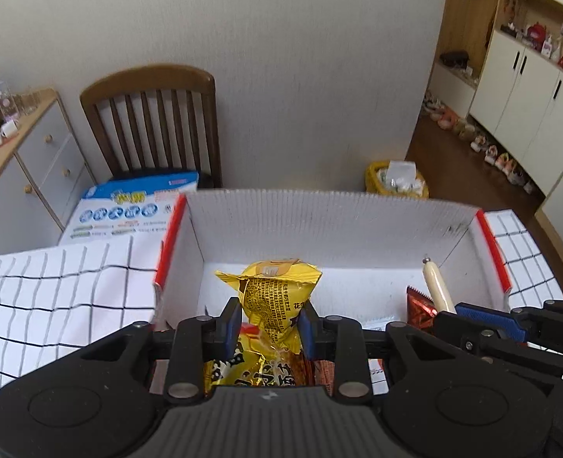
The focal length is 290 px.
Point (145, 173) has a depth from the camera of 91.1 cm.
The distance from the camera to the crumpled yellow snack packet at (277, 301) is 13.6 cm.
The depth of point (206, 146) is 86.9 cm.
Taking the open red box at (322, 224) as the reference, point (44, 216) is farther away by 34.6 cm.
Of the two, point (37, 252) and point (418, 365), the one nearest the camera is point (418, 365).
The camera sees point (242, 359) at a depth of 20.0 cm.
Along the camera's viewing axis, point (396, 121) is 103.6 cm out.
